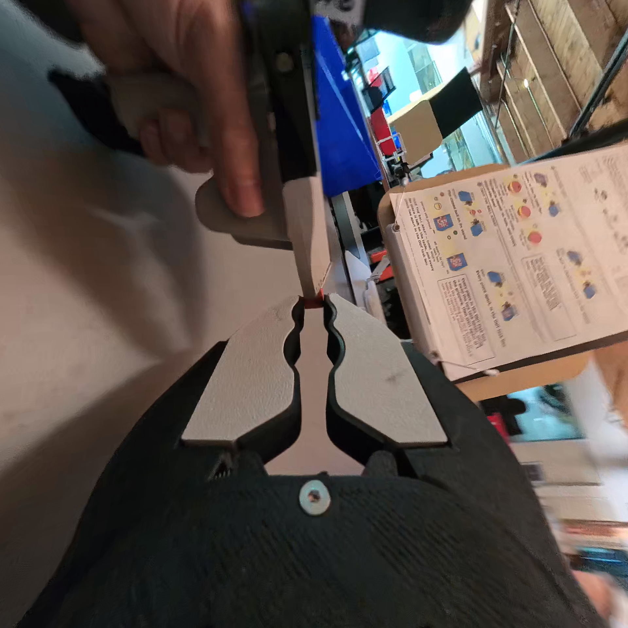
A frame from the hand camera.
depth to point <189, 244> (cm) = 19
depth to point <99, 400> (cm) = 12
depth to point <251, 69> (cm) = 10
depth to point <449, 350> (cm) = 37
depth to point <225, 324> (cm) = 19
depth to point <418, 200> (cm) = 40
